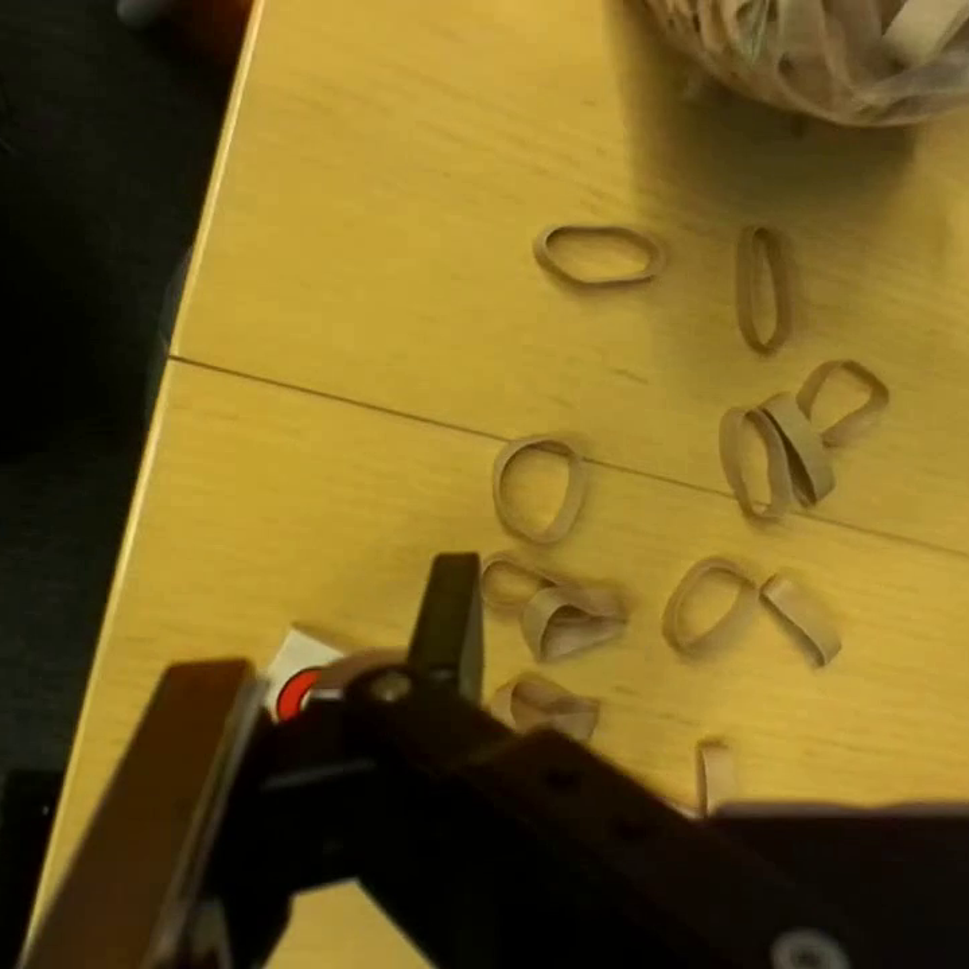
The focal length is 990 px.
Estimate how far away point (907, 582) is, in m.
0.50
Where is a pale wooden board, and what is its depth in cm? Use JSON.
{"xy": [463, 123], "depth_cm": 37.7}
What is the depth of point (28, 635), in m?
1.01
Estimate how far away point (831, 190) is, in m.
0.45
